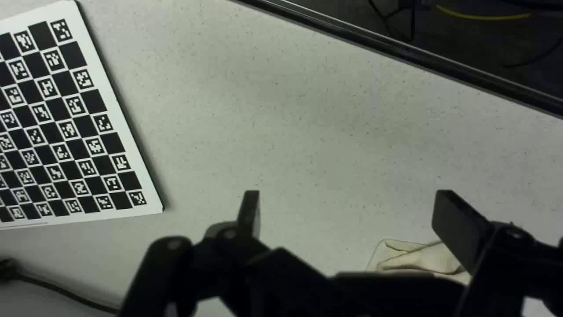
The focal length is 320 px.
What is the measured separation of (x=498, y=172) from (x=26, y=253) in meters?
0.828

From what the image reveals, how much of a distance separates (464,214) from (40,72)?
0.517 meters

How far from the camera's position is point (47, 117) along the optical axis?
461 mm

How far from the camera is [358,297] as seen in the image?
0.080m

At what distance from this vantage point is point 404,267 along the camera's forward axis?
0.468 metres

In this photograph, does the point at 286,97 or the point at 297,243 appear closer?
the point at 286,97

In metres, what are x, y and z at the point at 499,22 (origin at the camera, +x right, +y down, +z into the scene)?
(0.786, -0.495, 1.170)

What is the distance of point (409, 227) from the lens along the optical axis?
45.5cm

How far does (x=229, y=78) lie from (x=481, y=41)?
46.92 inches

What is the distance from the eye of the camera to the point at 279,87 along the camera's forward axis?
39.5 cm

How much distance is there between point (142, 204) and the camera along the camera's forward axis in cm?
49.9

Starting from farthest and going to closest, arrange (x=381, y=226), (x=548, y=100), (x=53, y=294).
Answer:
1. (x=53, y=294)
2. (x=381, y=226)
3. (x=548, y=100)

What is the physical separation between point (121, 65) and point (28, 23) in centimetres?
12.1

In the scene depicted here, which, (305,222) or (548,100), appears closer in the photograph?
(548,100)

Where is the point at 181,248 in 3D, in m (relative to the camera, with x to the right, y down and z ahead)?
(-0.033, 0.029, 0.106)

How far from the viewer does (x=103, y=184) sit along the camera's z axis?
496mm

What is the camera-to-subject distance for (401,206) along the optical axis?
442mm

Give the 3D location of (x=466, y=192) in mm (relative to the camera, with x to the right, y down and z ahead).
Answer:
(237, 42, 416)

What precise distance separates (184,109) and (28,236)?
44.8 centimetres

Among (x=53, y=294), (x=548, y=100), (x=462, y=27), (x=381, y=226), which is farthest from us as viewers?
(x=462, y=27)

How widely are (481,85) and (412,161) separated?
114 millimetres

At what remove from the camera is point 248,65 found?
38.8 cm
